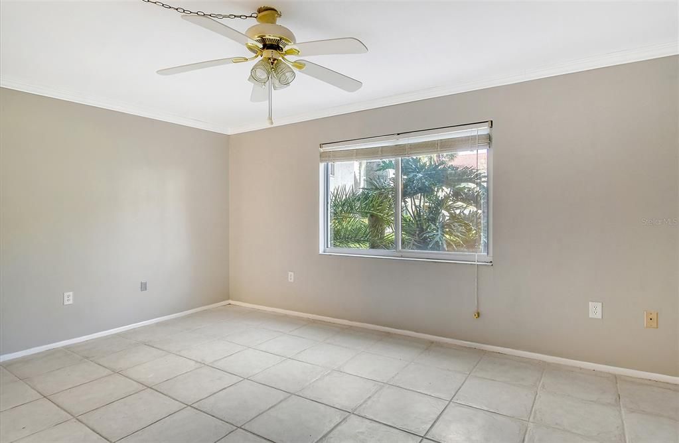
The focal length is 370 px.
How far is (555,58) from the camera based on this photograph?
2617 millimetres

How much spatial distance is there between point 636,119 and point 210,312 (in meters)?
4.39

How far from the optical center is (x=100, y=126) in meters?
3.50

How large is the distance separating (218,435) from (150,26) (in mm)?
2320

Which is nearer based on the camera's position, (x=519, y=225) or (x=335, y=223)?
(x=519, y=225)

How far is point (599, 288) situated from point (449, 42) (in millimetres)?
2033

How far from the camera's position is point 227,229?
4.76 meters

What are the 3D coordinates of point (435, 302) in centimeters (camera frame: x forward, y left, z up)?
(328, -86, -72)

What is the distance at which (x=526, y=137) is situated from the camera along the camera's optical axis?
114 inches

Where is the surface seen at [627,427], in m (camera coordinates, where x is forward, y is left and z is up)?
(1.95, -1.53, -1.10)

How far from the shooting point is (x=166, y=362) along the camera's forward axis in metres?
2.85

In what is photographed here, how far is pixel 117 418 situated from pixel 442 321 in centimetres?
248

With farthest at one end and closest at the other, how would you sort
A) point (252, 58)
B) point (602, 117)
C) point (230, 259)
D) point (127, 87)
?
1. point (230, 259)
2. point (127, 87)
3. point (602, 117)
4. point (252, 58)

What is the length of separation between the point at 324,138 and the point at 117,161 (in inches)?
82.5

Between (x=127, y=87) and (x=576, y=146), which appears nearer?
(x=576, y=146)

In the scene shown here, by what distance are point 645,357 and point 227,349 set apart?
3.11 metres

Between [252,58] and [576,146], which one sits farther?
[576,146]

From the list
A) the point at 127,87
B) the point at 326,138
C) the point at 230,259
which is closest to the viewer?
the point at 127,87

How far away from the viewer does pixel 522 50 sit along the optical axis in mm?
2492

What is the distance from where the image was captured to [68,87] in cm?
315

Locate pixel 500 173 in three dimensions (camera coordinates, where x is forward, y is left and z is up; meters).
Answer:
(3.00, -1.32, 0.39)

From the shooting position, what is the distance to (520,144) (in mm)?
2910

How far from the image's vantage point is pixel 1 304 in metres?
2.91
